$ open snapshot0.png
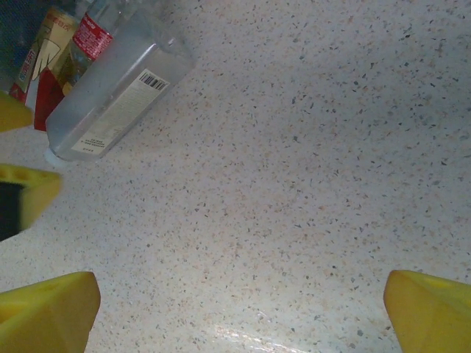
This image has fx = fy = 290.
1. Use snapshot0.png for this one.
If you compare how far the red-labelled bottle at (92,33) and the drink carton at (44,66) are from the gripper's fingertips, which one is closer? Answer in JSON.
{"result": "red-labelled bottle"}
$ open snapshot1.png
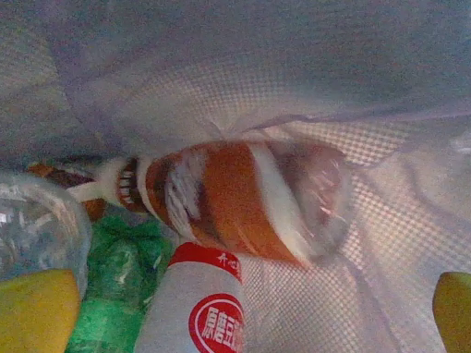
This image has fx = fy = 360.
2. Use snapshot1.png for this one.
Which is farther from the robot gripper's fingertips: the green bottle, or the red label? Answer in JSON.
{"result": "green bottle"}
